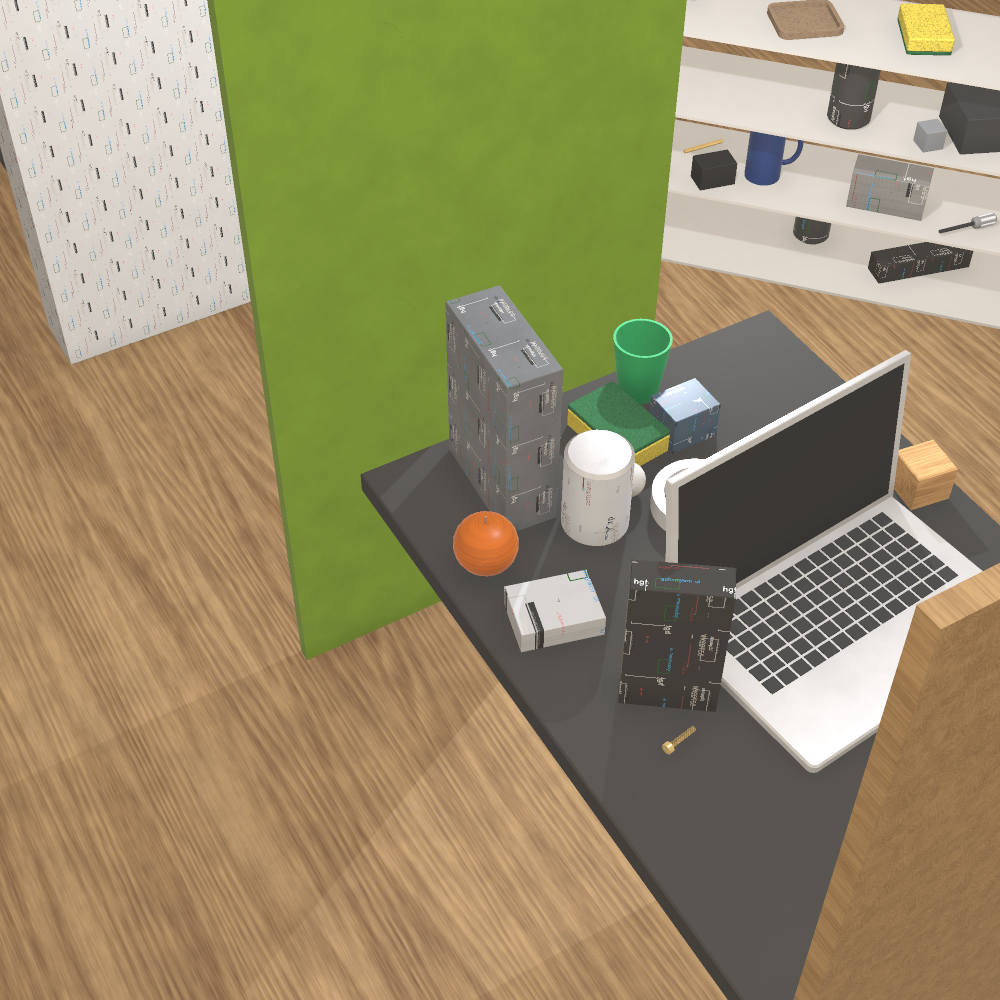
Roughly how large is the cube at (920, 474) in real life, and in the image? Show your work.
True size: about 6.5 cm
Edge pixels: (895, 483), (953, 464)
Apparent size = sqrt((953 - 895)^2 + (483 - 464)^2) = 61 px
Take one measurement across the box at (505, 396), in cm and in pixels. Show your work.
True size: about 24.5 cm
Edge pixels: (502, 289), (509, 520)
Apparent size = sqrt((509 - 502)^2 + (520 - 289)^2) = 231 px
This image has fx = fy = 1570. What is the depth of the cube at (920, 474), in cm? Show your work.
Distance = focal length * true size / apparent size = 1570 * 6.5 / 61 = 167.3 cm
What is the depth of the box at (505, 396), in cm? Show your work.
Distance = focal length * true size / apparent size = 1570 * 24.5 / 231 = 166.5 cm
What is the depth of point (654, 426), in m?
1.77
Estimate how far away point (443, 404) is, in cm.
213.6
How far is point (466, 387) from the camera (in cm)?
165.9
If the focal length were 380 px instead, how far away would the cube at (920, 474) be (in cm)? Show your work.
Distance = focal length * true size / apparent size = 380 * 6.5 / 61 = 40.5 cm
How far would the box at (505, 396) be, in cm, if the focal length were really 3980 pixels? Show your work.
Distance = focal length * true size / apparent size = 3980 * 24.5 / 231 = 422.1 cm
